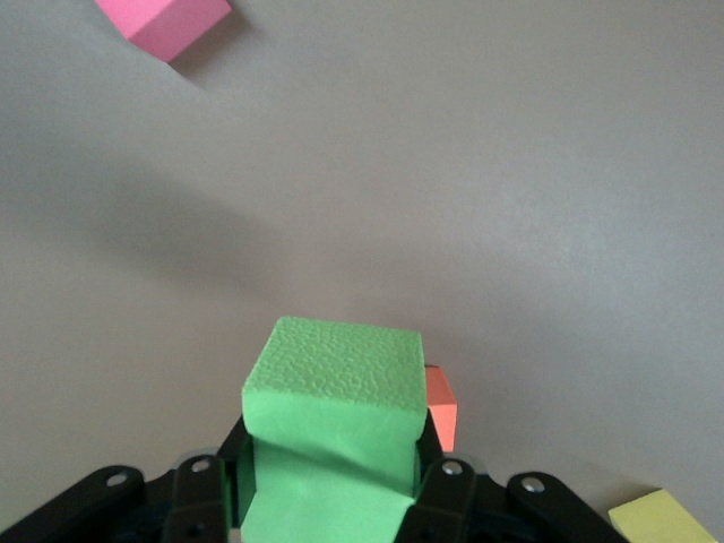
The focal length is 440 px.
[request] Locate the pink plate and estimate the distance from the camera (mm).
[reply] no pink plate in view
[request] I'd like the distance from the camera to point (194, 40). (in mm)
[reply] 292 mm
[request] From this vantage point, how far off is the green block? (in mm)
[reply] 136 mm
